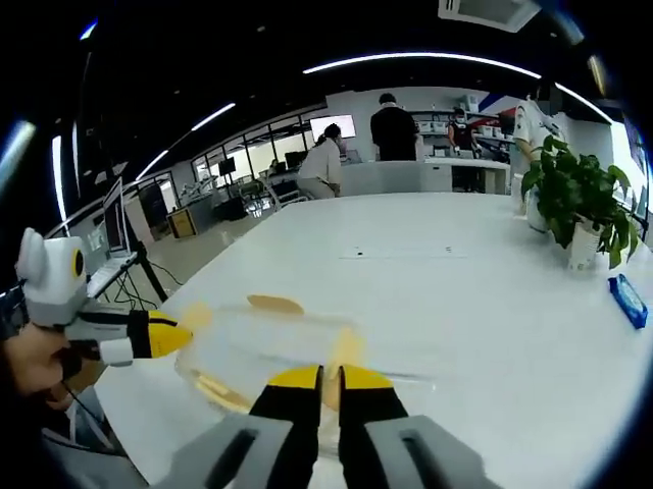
Operator: Looking at this photo, is the spot at (253, 279) farther from the camera than the spot at (231, 194)?
Robot: No.
Operator: Work out whether the spot at (209, 422) or the spot at (424, 208) is the more distant one.
Robot: The spot at (424, 208).
Operator: How far into the scene is the spot at (238, 177), counting from the camera?
Robot: 4.47 m.
Operator: Give the 3D distance separating the spot at (209, 422) and the spot at (161, 163).
Robot: 6.24 m.
Operator: How far from the camera would you say the spot at (161, 163) is?
Robot: 3.92 m.
Operator: What's the depth of the spot at (236, 196) in this frame?
Robot: 3.94 m.
